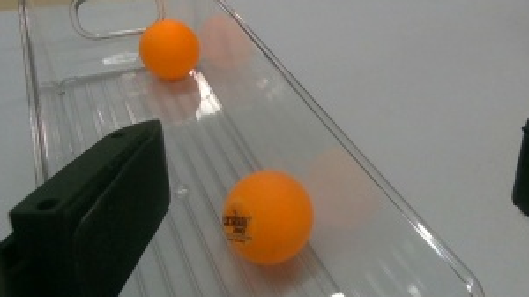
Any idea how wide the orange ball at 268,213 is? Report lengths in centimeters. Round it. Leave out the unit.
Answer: 4
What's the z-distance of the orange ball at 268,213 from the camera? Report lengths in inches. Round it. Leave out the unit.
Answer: 6
